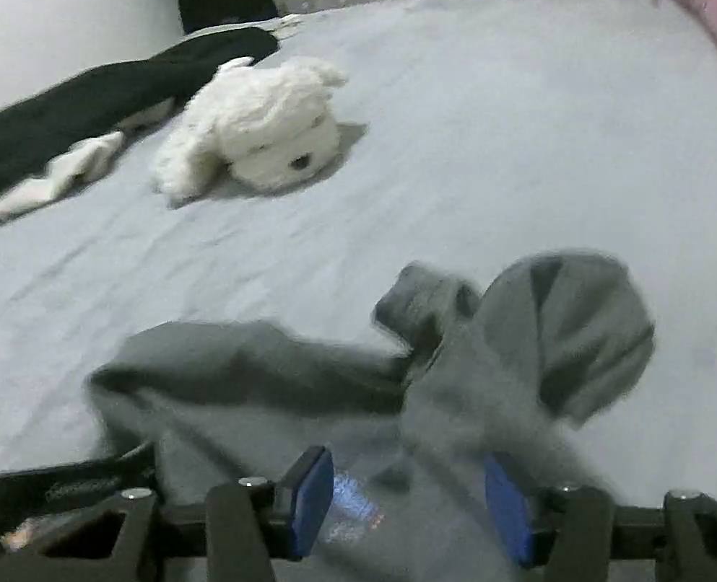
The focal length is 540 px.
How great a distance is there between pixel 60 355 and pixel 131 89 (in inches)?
23.33

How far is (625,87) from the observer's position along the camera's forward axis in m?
0.517

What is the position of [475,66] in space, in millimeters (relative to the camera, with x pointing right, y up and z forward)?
(152, 308, 665)

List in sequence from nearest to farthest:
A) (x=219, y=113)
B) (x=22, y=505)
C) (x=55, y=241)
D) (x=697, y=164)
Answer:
(x=22, y=505) < (x=697, y=164) < (x=219, y=113) < (x=55, y=241)

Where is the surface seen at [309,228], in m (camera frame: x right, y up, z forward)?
(-0.041, 0.052, 0.440)

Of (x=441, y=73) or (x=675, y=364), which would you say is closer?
(x=675, y=364)

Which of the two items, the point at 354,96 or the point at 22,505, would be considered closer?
the point at 22,505

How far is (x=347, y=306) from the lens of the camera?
347 millimetres

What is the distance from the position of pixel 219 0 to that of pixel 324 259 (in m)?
2.165

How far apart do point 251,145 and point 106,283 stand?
0.192m

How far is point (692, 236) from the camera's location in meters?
0.308

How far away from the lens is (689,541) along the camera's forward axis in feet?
0.201

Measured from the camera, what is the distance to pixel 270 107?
18.68 inches

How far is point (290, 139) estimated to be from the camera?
49.6cm

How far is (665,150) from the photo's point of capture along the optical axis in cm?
39.8

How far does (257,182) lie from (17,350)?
290 millimetres

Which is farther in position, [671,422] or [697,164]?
[697,164]

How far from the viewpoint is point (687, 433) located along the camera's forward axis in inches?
8.17

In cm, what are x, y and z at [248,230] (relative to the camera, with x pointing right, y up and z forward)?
(-9.9, 5.5, 46.7)

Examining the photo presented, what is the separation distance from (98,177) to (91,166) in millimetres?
21

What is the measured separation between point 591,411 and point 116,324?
365 mm

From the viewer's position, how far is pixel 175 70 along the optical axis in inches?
34.36

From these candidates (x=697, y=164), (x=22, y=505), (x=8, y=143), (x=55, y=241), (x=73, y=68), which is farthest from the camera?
(x=73, y=68)
